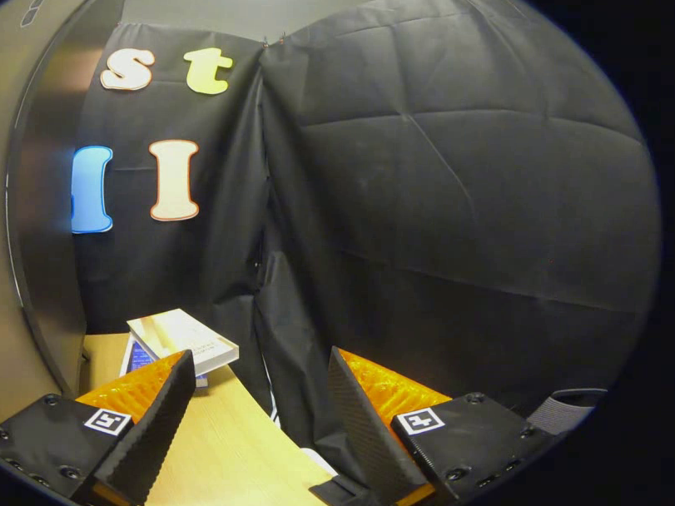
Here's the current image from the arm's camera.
Point 388,225 — depth? (Unit: inches) Answer in JSON.
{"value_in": 22.5}

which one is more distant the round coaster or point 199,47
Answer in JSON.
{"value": null}

At which pixel can you see a white box, and how far away, in inches? Answer in JSON.
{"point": [182, 338], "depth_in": 19.7}

